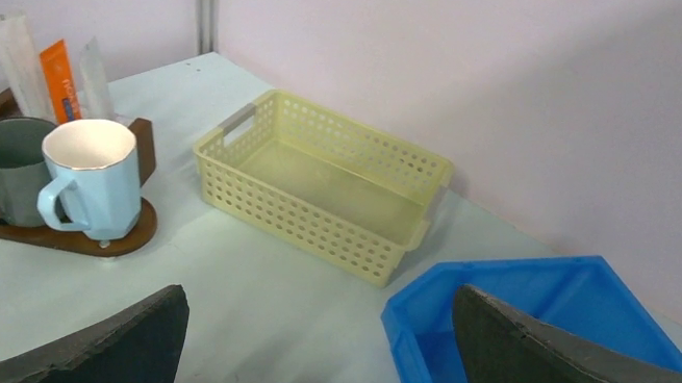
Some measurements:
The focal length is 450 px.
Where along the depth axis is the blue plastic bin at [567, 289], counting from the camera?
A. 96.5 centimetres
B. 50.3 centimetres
B
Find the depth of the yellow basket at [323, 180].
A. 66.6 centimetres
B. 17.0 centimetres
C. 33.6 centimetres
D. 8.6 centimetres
A
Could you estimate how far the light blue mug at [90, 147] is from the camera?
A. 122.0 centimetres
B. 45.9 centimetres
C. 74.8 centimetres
B
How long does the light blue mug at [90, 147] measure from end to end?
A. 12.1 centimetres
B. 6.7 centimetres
A
